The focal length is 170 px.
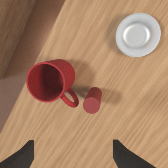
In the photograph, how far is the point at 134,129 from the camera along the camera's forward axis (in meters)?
0.384

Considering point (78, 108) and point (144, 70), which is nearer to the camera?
point (144, 70)

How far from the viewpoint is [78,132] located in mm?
405

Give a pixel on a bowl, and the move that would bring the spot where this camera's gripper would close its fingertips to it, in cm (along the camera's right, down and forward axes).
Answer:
[138,34], offset (11.5, -15.7, 17.9)

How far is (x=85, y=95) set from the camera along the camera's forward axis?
15.12 inches

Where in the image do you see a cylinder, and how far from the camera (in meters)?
(93,100), 0.299 meters

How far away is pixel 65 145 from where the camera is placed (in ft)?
1.368

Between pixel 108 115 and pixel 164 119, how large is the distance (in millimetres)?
115

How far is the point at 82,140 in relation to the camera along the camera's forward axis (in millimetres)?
408

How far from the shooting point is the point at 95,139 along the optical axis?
0.402 m

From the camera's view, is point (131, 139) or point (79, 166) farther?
point (79, 166)

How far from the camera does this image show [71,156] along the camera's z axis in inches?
16.56

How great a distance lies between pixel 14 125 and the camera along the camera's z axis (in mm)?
426

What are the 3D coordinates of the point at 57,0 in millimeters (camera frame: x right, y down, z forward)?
(-147, -459, 932)

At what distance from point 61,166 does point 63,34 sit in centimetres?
32.0

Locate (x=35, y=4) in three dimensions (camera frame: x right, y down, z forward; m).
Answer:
(-0.275, -0.447, 0.952)

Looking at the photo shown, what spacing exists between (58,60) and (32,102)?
0.133 meters

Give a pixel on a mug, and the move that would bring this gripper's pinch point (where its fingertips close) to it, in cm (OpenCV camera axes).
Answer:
[52,81], offset (-6.2, -6.7, 22.3)
